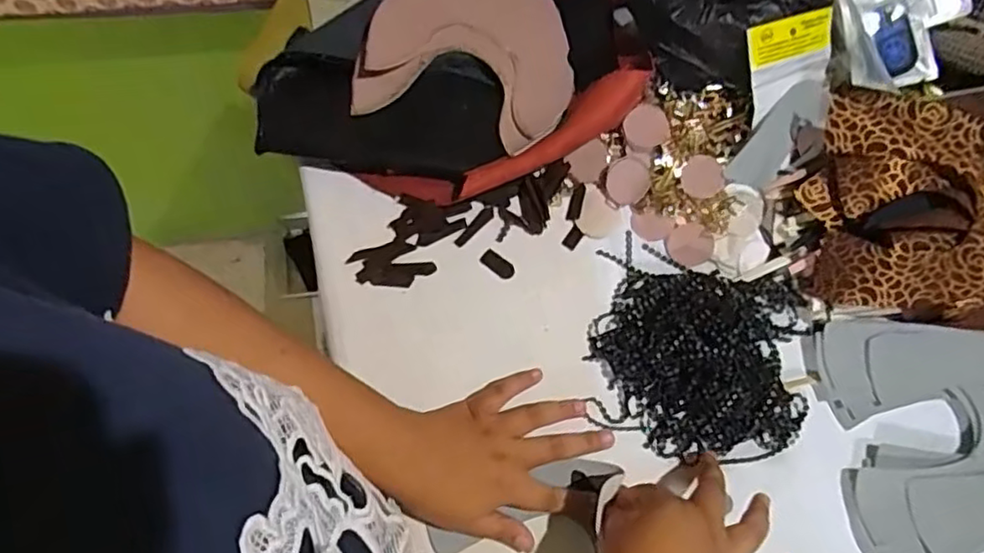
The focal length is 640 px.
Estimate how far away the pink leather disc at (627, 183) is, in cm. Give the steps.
Endpoints: (628, 155), (628, 205)
Physical size ≈ 3.9 cm
Apparent size = 205 − 155 = 50 px
Distance from the camera = focal length × physical size / apparent size = 640 × 3.9 / 50 = 49.9 cm
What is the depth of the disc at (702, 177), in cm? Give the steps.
Endpoints: (679, 178), (724, 178)
Physical size ≈ 3.5 cm
Apparent size = 724 − 679 = 45 px
Distance from the camera = focal length × physical size / apparent size = 640 × 3.5 / 45 = 49.8 cm
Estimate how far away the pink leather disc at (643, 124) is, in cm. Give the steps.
Endpoints: (643, 102), (643, 152)
Physical size ≈ 3.9 cm
Apparent size = 152 − 102 = 50 px
Distance from the camera = focal length × physical size / apparent size = 640 × 3.9 / 50 = 49.9 cm
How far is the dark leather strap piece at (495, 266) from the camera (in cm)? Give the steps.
Endpoints: (483, 253), (513, 276)
Physical size ≈ 2.9 cm
Apparent size = √((513 − 483)² + (276 − 253)²) = 38 px
Distance from the camera = focal length × physical size / apparent size = 640 × 2.9 / 38 = 48.8 cm
